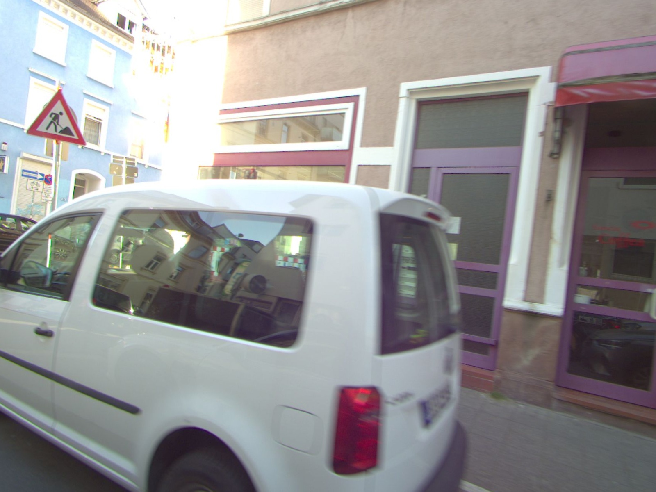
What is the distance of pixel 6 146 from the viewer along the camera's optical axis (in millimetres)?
16949

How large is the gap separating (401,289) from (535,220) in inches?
151

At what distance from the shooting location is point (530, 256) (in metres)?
4.77

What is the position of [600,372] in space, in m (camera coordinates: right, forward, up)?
(4.14, 6.22, -1.84)

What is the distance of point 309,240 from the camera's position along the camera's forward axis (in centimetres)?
147

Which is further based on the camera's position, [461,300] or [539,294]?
[539,294]

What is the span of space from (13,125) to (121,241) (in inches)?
789

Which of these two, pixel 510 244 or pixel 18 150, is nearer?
pixel 510 244

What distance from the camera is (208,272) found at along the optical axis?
6.71 feet

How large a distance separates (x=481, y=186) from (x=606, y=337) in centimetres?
333

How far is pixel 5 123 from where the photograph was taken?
1690 cm

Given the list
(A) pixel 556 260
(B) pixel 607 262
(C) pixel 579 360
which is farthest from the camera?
(B) pixel 607 262

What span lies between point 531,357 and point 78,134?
7.10 metres

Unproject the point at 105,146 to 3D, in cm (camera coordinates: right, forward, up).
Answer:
(-1150, 2066, 491)

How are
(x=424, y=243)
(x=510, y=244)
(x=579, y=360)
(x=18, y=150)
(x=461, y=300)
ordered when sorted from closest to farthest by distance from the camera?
(x=424, y=243) → (x=461, y=300) → (x=510, y=244) → (x=579, y=360) → (x=18, y=150)

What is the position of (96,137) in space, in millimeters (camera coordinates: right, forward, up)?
(-12077, 20879, 5444)

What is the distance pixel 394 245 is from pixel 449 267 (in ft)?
2.16

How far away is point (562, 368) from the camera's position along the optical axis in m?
4.74

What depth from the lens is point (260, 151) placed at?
689 centimetres

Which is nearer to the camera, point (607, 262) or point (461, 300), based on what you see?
point (461, 300)

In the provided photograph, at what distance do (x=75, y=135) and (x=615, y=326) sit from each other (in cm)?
888

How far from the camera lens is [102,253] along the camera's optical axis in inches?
85.4

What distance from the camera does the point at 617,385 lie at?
526cm
